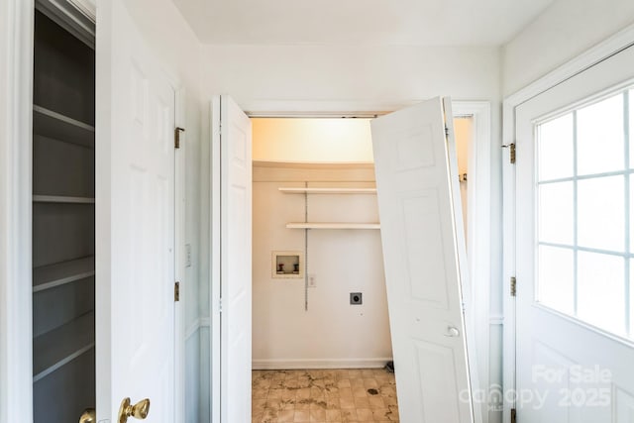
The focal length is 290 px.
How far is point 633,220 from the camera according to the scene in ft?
3.40

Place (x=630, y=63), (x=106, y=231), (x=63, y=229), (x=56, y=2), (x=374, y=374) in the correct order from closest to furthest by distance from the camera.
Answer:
(x=106, y=231) < (x=56, y=2) < (x=630, y=63) < (x=63, y=229) < (x=374, y=374)

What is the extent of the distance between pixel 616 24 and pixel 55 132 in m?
2.19

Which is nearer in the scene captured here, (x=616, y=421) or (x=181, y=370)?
(x=616, y=421)

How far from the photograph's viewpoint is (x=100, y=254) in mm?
689

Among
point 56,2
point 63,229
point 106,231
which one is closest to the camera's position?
point 106,231

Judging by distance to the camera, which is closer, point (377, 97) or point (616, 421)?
point (616, 421)

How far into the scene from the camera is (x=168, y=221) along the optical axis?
1299mm

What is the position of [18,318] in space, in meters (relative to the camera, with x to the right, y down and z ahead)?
(-0.68, 0.24, 0.67)

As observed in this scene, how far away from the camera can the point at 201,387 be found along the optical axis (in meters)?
1.69

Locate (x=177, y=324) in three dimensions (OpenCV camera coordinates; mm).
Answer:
(-663, 538, 1385)

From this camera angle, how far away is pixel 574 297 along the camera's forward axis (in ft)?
4.24

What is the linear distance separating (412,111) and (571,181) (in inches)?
30.5

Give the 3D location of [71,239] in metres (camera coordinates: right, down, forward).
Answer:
(-1.16, 0.13, 1.37)

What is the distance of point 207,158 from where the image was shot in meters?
1.71

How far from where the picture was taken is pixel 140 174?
0.96m

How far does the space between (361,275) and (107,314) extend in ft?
7.70

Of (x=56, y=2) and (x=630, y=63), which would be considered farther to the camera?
(x=630, y=63)

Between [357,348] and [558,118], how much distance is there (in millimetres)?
2394

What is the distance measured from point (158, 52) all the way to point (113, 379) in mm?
1261

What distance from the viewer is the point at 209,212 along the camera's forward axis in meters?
1.72

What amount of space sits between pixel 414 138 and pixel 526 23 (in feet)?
2.77

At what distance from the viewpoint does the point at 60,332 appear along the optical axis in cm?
121
